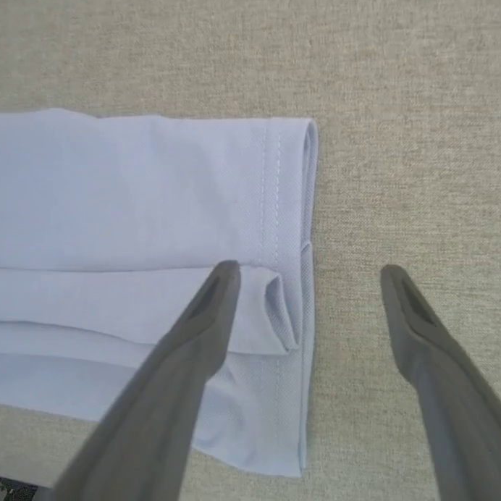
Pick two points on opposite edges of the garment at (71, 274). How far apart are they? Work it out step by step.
Real span ≈ 15.1 cm
Opposite edges: (66, 415), (77, 113)
Span in pixels = √((77 - 66)² + (415 - 113)²) = 302 px
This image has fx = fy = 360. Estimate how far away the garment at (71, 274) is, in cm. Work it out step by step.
Depth = focal length · real span / span in pixels = 360 · 15.1 / 302 = 18.0 cm
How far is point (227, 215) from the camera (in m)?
0.151
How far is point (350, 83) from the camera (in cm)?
14.7
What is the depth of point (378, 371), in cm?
14.6
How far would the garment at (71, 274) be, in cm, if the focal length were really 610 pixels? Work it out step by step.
Depth = focal length · real span / span in pixels = 610 · 15.1 / 302 = 30.5 cm
